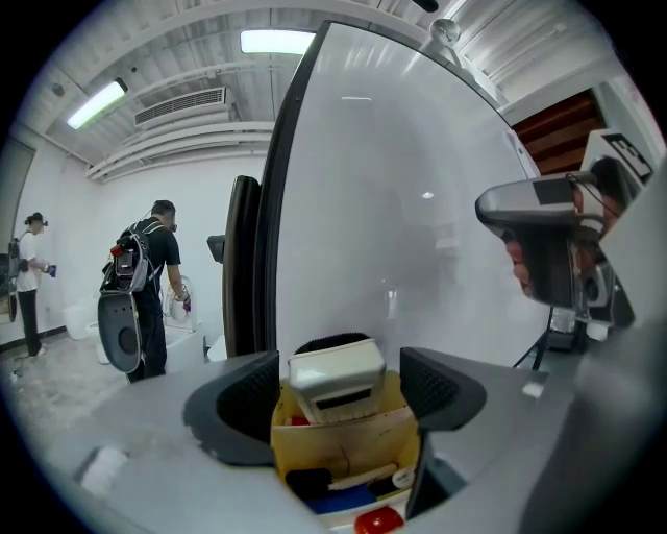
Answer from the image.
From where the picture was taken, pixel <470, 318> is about 19.0 cm away.
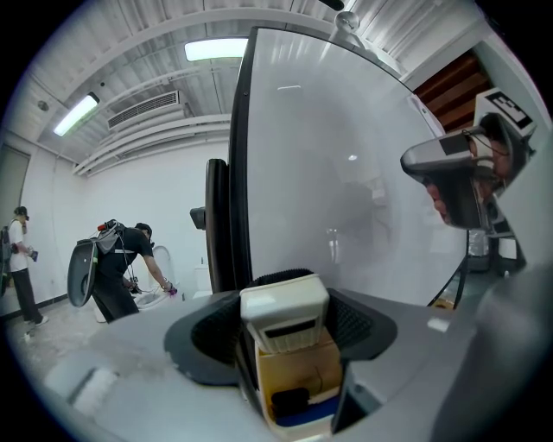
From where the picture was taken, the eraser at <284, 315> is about 6.5 cm away.
